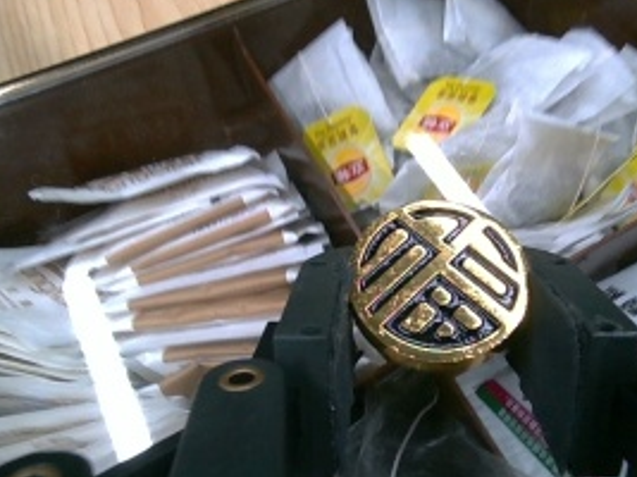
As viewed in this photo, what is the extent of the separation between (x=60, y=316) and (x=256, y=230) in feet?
0.19

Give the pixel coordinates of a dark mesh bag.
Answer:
(421, 466)

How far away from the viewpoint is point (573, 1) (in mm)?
185

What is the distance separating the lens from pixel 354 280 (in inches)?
3.71

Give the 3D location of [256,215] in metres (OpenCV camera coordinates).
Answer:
(-0.018, -0.007, 0.163)

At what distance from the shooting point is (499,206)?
0.487 ft

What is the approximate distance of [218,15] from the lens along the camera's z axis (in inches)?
7.03

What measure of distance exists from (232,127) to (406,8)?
0.262 feet

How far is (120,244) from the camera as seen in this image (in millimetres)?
166

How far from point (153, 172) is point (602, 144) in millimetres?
146

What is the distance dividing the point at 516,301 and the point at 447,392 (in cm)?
4.1

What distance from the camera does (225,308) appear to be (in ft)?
0.47

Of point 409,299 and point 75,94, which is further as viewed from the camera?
point 75,94

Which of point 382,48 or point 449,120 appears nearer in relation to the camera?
point 449,120

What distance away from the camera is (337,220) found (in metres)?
0.16

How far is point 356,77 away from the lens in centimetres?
17.9

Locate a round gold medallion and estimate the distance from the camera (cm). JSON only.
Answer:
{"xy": [437, 287], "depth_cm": 9.1}

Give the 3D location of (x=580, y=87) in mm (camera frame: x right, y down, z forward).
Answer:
(83, -48, 154)

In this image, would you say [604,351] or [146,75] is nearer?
[604,351]
